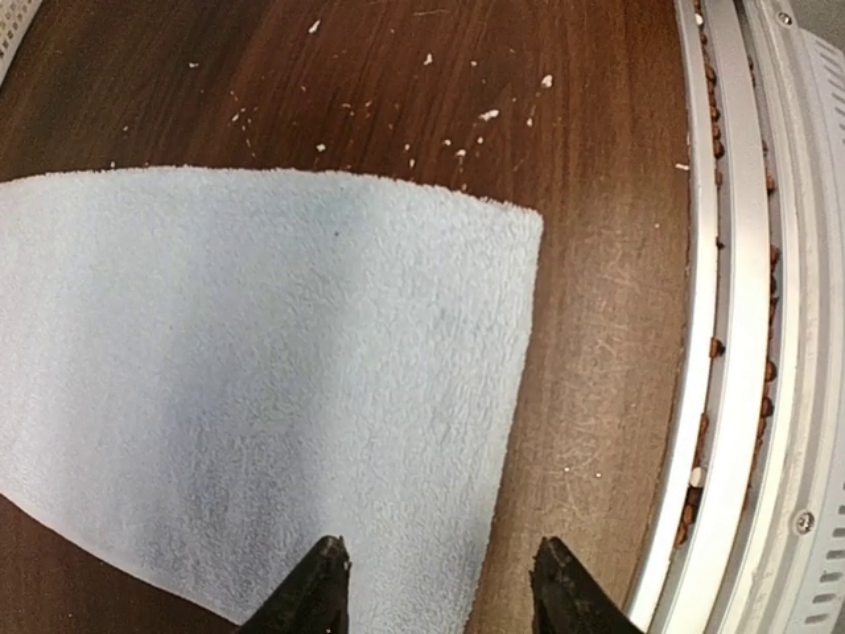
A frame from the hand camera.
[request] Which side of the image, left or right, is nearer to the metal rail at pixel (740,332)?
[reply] Right
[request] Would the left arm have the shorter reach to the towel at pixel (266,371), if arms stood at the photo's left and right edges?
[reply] Yes
